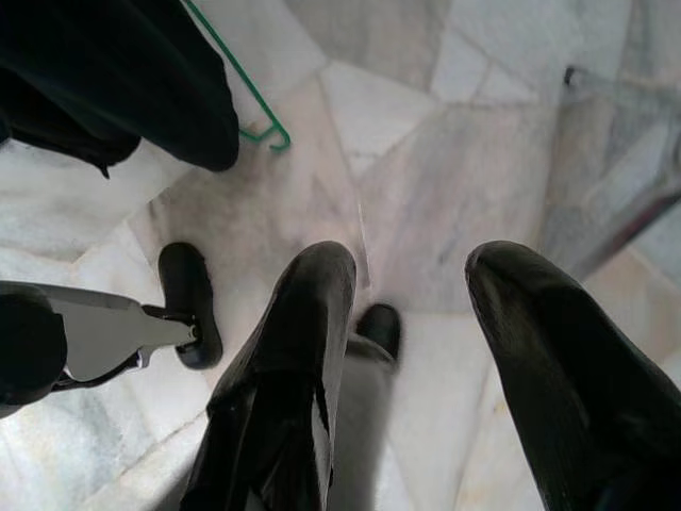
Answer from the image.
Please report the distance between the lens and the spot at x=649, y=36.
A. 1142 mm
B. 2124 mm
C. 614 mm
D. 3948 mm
C

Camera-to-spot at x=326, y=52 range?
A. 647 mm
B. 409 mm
A

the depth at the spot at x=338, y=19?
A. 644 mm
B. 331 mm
A

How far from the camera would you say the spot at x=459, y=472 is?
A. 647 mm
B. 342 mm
A

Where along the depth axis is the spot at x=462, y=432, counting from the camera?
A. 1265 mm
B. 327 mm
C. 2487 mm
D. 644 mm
D

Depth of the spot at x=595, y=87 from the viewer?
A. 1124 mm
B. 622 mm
B

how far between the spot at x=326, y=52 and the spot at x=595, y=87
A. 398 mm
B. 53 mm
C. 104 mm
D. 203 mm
A

